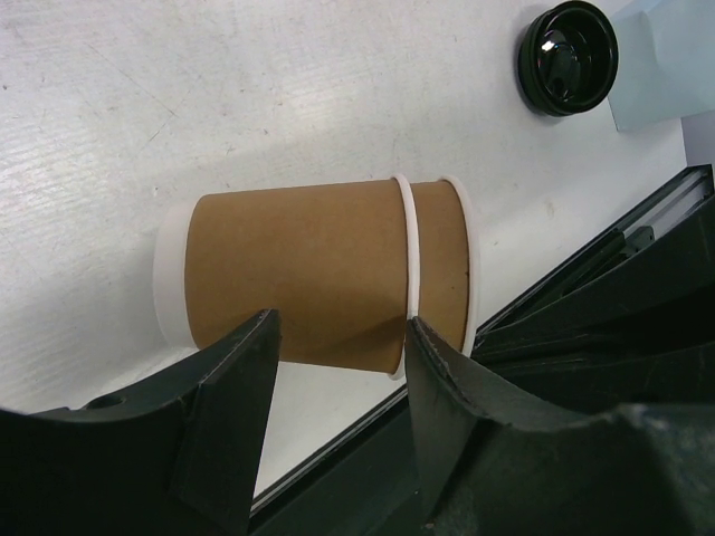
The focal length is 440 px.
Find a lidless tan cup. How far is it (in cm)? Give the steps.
Pixel: (351, 259)
Opposite edges: (153, 276), (476, 276)
Size in pixels = 476 − 153 = 323 px
True size ≈ 11.3 cm
Distance from the camera = focal length × true size ÷ size in pixels = 440 × 11.3 ÷ 323 = 15.4 cm
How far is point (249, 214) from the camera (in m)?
0.16
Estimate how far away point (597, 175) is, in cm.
46.3
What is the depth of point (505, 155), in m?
0.38
